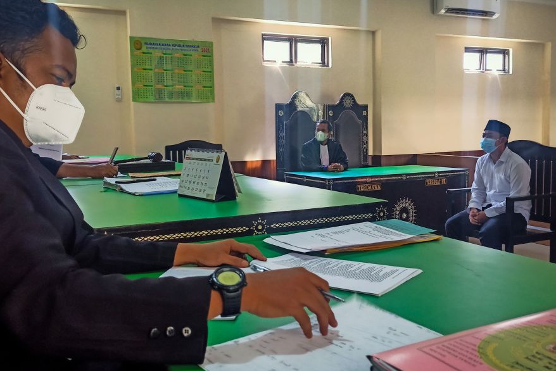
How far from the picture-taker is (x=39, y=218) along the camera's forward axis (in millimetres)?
745

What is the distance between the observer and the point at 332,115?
6.22 metres

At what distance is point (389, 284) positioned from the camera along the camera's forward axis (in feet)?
3.38

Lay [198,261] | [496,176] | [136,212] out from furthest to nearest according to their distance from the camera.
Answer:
[496,176] > [136,212] > [198,261]

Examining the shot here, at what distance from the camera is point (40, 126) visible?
1.14 metres

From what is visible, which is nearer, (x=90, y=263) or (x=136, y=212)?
(x=90, y=263)

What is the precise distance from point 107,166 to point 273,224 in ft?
4.88

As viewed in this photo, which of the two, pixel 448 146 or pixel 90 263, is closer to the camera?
pixel 90 263

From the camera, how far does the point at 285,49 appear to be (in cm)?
648

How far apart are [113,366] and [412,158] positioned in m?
6.37

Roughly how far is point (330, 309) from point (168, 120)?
205 inches

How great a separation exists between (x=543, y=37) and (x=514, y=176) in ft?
16.8

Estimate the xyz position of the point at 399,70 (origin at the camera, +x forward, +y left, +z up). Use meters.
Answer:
(6.84, -1.51, 1.42)

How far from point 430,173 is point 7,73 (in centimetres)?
463

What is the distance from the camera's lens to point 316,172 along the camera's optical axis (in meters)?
5.40

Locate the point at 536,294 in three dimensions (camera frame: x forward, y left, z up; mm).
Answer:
(959, -459, -193)

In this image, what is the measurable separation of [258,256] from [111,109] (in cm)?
485

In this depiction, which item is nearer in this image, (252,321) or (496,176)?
(252,321)

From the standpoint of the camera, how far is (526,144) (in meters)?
3.72

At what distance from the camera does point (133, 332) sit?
27.9 inches

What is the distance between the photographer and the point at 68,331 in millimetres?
690

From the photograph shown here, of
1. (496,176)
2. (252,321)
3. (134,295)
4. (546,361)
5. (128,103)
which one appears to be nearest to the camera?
(546,361)

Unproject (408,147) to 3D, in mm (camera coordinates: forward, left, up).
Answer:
(7058, -1672, 483)
